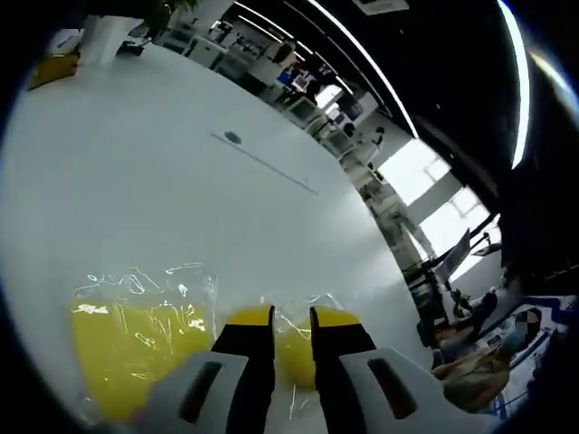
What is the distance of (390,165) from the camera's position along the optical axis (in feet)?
16.084

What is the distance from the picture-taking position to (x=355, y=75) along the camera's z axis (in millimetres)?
4885

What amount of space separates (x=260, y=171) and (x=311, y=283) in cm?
21.7

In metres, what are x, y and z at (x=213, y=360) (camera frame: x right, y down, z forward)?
(-0.029, 0.052, 0.051)

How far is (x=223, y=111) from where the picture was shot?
402mm

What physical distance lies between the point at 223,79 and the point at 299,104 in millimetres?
1751

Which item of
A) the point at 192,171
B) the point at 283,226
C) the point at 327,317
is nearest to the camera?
the point at 327,317

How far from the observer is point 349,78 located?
523.3 cm

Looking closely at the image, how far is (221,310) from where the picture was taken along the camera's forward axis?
0.473ft

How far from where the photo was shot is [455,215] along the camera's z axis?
11.024 feet

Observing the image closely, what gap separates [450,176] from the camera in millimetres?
3619

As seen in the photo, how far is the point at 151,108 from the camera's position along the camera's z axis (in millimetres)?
218

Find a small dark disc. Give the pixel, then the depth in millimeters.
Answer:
(232, 137), 350 millimeters

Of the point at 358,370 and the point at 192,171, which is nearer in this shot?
the point at 358,370

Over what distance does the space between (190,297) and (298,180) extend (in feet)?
1.191

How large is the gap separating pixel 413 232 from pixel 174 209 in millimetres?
4896

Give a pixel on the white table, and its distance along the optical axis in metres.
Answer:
(136, 180), 0.148 metres

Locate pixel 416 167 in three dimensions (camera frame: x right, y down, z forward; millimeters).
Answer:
(3401, -1363, 4357)

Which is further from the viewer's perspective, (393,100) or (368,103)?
(368,103)
